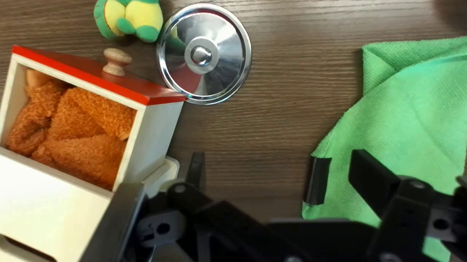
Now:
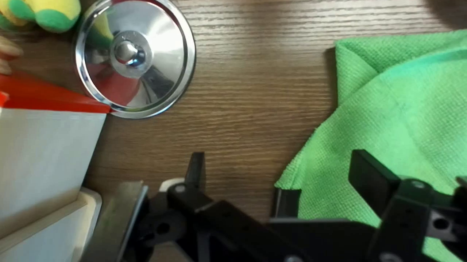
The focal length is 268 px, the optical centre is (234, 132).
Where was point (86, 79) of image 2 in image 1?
[166, 74]
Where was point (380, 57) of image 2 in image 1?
[398, 58]
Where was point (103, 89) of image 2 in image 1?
[180, 82]
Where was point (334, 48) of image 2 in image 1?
[361, 51]
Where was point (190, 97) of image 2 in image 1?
[247, 88]
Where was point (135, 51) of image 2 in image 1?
[205, 53]
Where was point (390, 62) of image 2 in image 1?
[406, 62]
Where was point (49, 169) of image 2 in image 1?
[156, 143]
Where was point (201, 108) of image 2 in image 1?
[255, 97]
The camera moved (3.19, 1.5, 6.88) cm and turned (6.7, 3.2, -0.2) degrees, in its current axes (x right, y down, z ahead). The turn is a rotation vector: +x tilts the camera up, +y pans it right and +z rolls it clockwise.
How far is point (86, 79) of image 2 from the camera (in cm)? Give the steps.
Same point in image 1: (166, 74)
Lens distortion: small
Without the rotation = (166, 74) rotated by (-6.7, -3.2, 0.2) degrees = (151, 105)
Disparity in x = 151 - 86 = 65 px
Pixels from centre = 151 - 234 = -83 px
Depth = (focal length * move right - pixels from centre * move ahead) / disparity = (268 * 3.19 - (-83) * 6.88) / 65 = (854.92 - (-571.04)) / 65 = 1425.96 / 65 = 21.9 cm
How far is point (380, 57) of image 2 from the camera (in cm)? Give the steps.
Same point in image 1: (398, 58)
Lens distortion: small
Without the rotation = (398, 58) rotated by (-6.7, -3.2, 0.2) degrees = (375, 93)
Disparity in y = 93 - 57 = 36 px
Pixels from centre = 93 - 132 = -39 px
Depth = (focal length * move down - pixels from centre * move ahead) / disparity = (268 * 1.5 - (-39) * 6.88) / 36 = (402 - (-268.32)) / 36 = 670.32 / 36 = 18.6 cm
